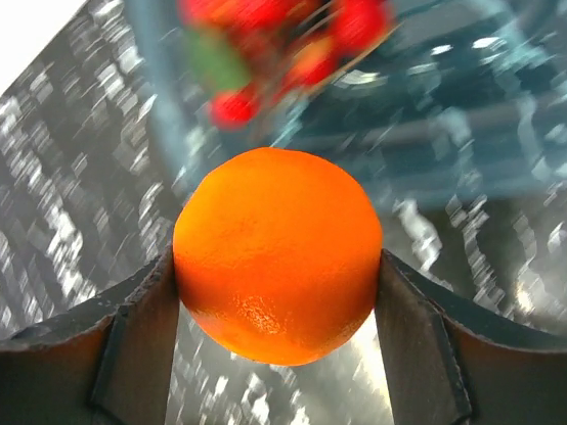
Prompt: Is the separation between the spot at <485, 138> and the camera under 6 inches? Return JSON.
Response: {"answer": false}

Prompt: Okay, the spot at <339, 392> versus the spot at <505, 218>: which one's closer to the camera? Return JSON.
Response: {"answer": "spot at <505, 218>"}

Prompt: How much distance separates the camera from the spot at <421, 226> (inches)? Roughly is fine. Return JSON.
Response: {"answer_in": 12}

Prompt: what is distance of the spot at <227, 246> to the camera
Report lengths in inches. Roughly is fine. Return JSON.
Response: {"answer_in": 5}

